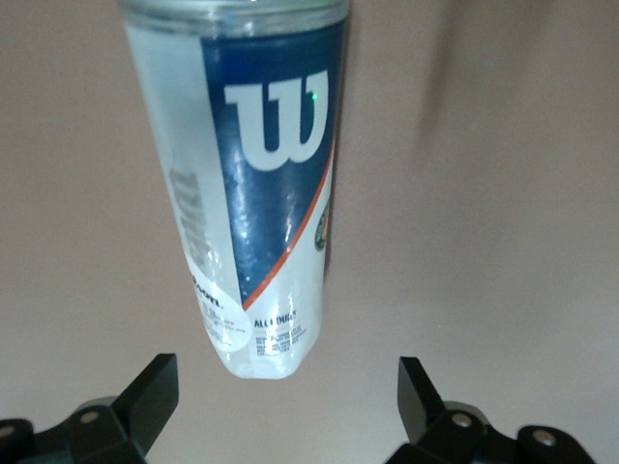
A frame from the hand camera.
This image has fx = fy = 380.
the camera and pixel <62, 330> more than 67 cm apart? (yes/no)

no

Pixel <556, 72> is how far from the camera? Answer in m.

0.172 m

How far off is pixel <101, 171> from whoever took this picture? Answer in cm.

21.8 cm

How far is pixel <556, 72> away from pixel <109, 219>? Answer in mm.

263 mm

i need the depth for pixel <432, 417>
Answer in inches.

4.5 in

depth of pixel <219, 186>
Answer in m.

0.133 m

